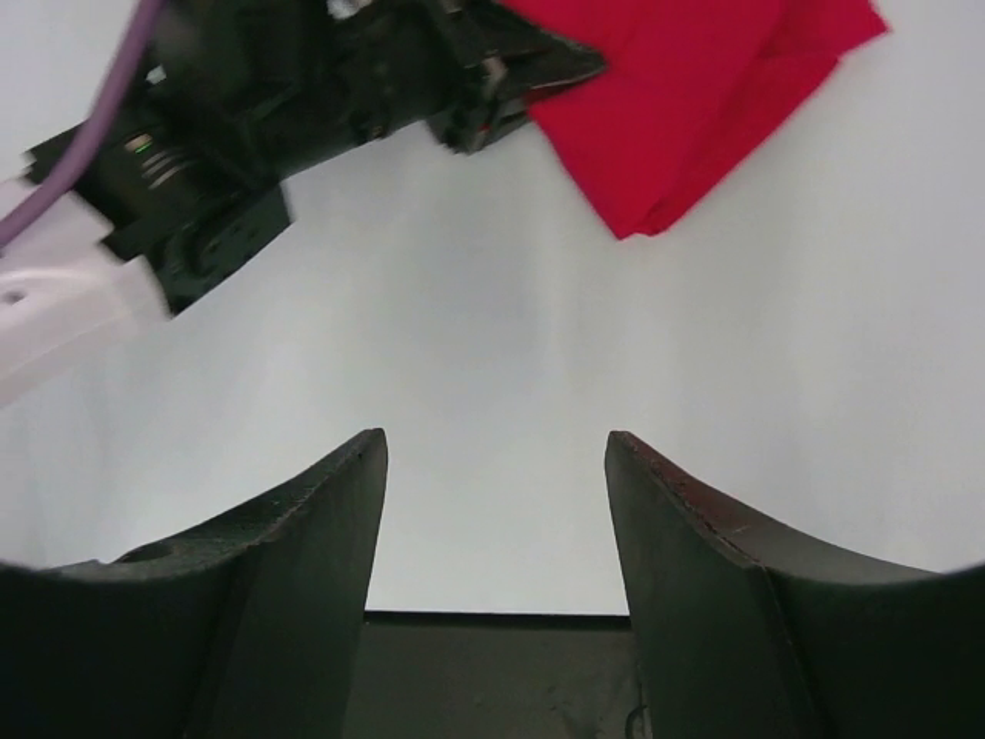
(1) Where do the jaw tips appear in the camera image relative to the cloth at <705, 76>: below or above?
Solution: Below.
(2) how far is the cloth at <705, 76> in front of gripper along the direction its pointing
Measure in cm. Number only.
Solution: 29.2
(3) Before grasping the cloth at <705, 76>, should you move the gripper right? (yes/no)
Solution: Yes.
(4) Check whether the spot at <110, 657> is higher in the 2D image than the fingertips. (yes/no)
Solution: No.
